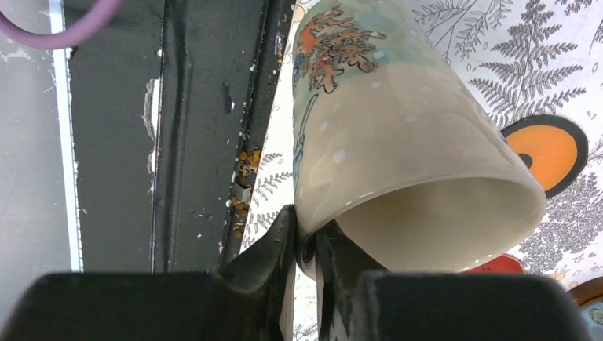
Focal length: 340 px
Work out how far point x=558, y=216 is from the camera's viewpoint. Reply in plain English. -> That's 30.6 cm.
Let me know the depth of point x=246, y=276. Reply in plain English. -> The depth is 7.2 cm.
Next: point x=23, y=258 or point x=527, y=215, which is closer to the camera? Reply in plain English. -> Point x=527, y=215.
